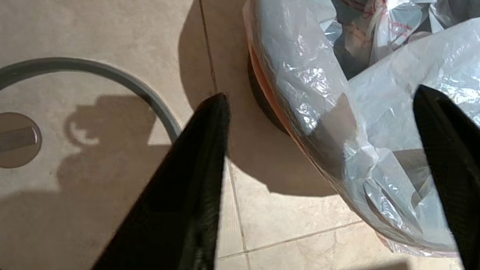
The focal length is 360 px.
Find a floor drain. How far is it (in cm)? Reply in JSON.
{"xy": [9, 141], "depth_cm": 37.6}
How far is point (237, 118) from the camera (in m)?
0.44
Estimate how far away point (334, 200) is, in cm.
46.4
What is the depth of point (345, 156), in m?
0.17
